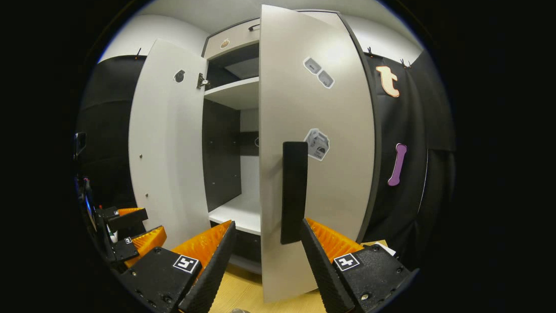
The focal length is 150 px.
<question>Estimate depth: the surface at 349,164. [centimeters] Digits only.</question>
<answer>29.4</answer>
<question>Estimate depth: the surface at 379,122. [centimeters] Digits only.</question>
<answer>27.6</answer>
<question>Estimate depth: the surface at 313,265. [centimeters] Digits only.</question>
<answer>8.6</answer>
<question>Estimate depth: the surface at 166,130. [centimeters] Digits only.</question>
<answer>31.9</answer>
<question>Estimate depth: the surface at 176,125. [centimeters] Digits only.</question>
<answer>35.2</answer>
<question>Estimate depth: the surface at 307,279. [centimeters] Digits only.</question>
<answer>31.6</answer>
